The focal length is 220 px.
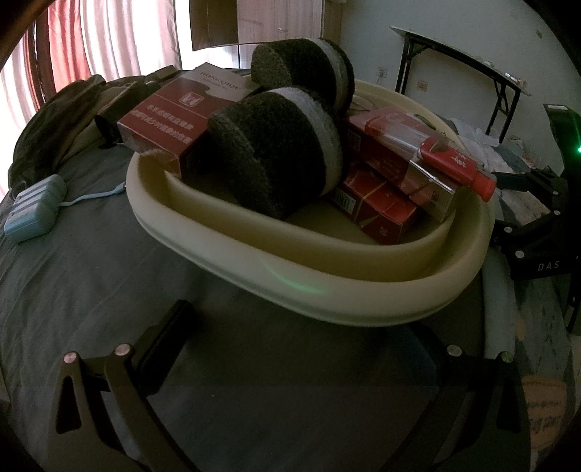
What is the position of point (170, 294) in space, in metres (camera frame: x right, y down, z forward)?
(-0.065, 0.032, 0.108)

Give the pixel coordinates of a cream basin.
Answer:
(326, 290)

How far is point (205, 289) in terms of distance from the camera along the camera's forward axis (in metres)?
0.111

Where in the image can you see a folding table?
(459, 56)

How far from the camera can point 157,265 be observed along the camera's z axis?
0.390 ft

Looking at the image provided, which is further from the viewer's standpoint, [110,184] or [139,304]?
[110,184]

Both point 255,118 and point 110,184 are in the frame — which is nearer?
point 255,118

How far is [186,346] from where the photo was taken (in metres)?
0.096

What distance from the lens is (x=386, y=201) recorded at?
100 mm

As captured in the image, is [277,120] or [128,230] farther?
[128,230]

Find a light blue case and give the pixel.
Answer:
(32, 208)

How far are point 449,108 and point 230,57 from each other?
196.9 centimetres

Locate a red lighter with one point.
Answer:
(453,163)

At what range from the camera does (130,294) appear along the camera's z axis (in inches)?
4.17

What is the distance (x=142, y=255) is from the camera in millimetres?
122

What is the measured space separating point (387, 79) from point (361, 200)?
2.094m

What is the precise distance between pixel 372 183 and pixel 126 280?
156 millimetres

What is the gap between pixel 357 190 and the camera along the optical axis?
0.345 feet

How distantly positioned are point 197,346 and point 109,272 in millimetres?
83

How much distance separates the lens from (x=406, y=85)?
4.624ft

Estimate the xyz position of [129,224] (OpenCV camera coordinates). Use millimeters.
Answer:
(-121, -9, 138)
